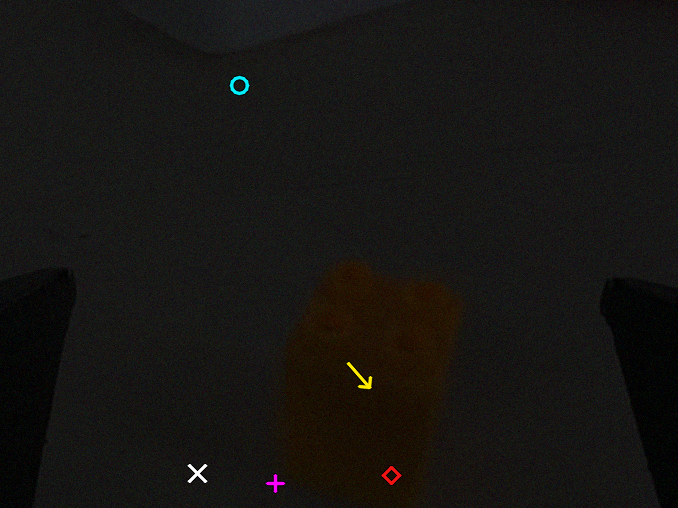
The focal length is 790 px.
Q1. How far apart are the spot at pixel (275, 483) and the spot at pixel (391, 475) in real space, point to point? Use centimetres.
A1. 2.5

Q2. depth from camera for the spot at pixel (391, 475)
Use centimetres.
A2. 15.9

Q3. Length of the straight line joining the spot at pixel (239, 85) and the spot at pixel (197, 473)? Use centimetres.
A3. 19.7

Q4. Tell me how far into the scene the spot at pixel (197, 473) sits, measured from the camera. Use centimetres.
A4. 16.5

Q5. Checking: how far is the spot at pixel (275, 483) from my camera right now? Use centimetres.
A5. 16.6

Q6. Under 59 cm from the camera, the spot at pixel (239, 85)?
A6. yes

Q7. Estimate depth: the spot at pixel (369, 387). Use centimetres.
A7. 15.3

